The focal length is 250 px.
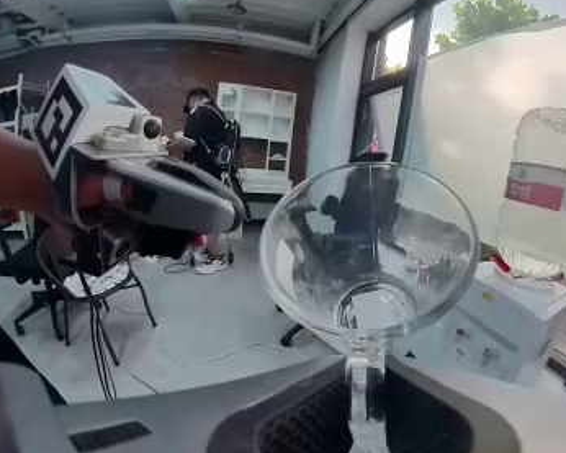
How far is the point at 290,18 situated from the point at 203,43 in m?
1.204

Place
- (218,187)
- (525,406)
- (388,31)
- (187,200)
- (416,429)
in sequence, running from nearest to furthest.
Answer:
(525,406) < (416,429) < (187,200) < (218,187) < (388,31)

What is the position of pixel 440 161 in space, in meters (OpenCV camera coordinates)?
(1.055, -0.476, 1.429)

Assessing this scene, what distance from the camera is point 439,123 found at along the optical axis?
1.433 meters

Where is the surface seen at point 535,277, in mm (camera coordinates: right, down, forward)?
(632, 138, 402)

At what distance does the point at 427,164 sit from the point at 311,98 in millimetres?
2457

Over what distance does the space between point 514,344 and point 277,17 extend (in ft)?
13.193

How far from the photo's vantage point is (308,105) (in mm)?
3483

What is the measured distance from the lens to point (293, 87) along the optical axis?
339.6cm

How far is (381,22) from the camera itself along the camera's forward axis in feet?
6.967

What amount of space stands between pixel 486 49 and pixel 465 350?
5.542ft

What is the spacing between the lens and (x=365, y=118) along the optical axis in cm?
258.8

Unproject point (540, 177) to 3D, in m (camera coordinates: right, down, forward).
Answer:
(0.562, -0.122, 0.346)

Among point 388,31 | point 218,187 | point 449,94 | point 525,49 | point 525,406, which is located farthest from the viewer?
point 388,31

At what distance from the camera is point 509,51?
0.798m

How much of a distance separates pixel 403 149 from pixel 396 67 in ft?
3.110

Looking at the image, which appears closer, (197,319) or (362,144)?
(197,319)

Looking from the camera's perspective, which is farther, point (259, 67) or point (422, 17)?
point (259, 67)

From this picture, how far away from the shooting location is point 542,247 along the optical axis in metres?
0.360

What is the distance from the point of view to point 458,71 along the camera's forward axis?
120.6 cm

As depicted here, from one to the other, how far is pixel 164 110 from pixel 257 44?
151.4 centimetres

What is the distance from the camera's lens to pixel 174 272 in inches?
92.60

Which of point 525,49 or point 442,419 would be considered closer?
point 442,419
